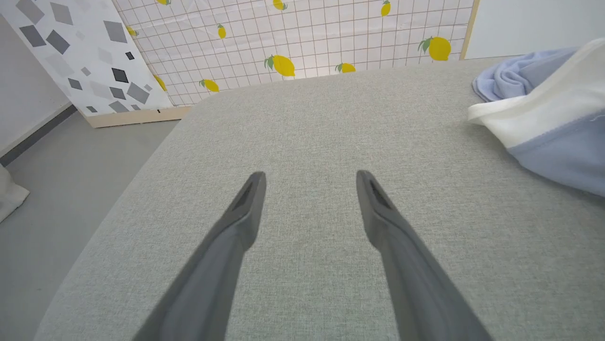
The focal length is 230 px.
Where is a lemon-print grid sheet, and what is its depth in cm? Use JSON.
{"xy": [219, 45], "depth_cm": 88.1}
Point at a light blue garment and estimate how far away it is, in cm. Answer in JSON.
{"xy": [511, 78], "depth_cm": 27.6}
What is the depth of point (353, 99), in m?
0.341
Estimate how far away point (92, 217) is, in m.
0.777
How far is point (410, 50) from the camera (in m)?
0.848
